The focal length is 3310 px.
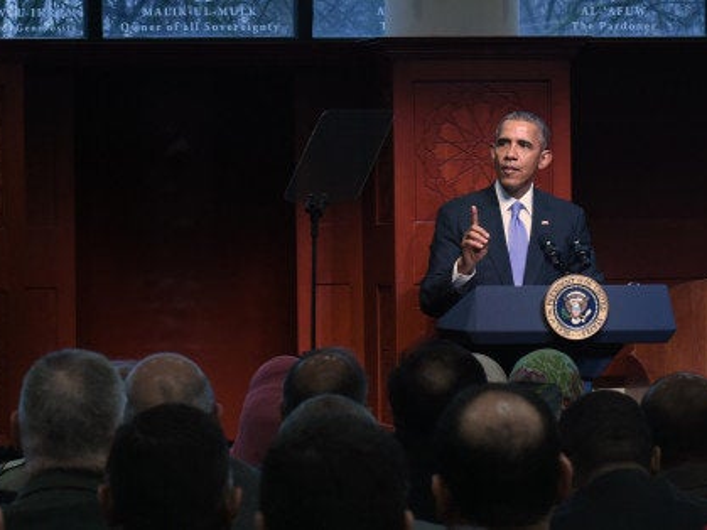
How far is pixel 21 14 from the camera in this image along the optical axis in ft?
57.1

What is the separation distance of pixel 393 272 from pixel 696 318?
4.62 ft

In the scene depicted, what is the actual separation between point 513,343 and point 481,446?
6.48 m

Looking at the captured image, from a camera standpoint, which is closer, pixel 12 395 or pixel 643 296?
pixel 643 296

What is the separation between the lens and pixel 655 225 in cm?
1779

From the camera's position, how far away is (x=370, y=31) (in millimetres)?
17620

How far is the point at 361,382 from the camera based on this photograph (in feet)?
24.6

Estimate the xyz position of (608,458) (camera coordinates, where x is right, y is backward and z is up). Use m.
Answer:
(0.46, -6.01, -0.35)

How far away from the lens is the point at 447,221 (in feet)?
41.9

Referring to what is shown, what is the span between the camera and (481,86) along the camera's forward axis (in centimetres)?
1496

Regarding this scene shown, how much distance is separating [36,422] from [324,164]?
338 inches

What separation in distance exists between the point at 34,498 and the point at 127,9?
11873mm

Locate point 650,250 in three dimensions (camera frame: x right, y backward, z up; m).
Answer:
(1.59, -17.73, 0.08)

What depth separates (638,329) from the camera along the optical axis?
37.7 ft

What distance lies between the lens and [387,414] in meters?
15.2

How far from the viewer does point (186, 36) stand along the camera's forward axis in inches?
687

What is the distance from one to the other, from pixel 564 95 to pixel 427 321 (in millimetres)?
1223

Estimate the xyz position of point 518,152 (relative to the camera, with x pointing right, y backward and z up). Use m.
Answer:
(0.64, -12.76, 0.43)

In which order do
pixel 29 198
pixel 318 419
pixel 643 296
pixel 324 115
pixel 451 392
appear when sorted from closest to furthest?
pixel 318 419, pixel 451 392, pixel 643 296, pixel 324 115, pixel 29 198

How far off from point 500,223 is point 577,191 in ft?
16.4

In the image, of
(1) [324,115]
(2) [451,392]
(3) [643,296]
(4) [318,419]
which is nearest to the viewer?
(4) [318,419]

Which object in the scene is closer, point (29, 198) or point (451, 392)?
point (451, 392)

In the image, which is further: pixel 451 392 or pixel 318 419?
pixel 451 392
